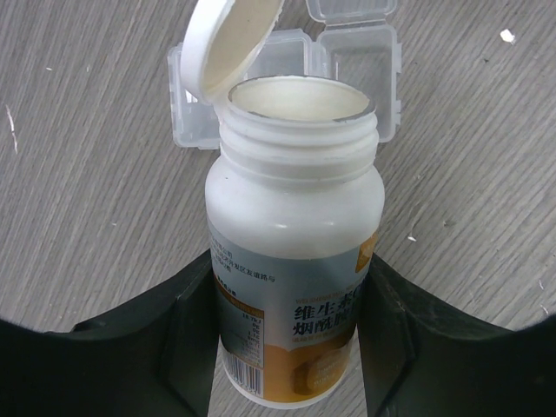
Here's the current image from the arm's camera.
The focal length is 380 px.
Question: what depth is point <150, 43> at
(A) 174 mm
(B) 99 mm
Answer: (A) 174 mm

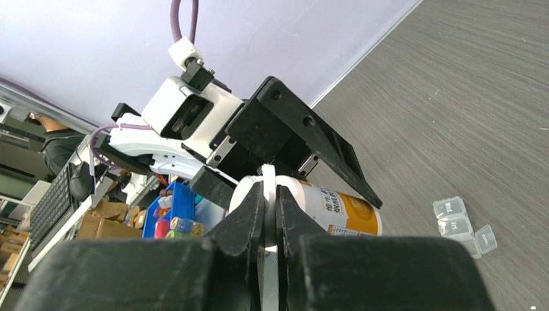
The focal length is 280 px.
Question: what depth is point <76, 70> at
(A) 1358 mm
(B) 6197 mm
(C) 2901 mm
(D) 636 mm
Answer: (D) 636 mm

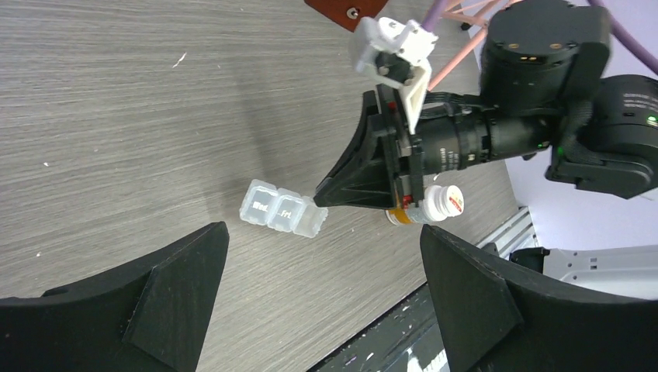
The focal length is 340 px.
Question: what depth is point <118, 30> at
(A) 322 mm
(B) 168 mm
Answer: (A) 322 mm

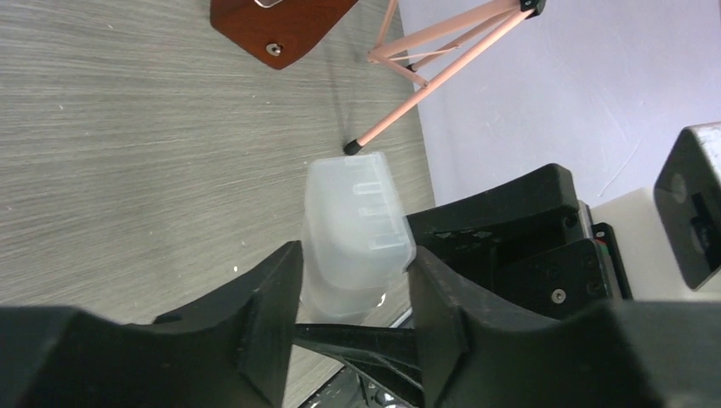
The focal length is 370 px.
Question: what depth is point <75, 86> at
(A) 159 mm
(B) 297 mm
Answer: (B) 297 mm

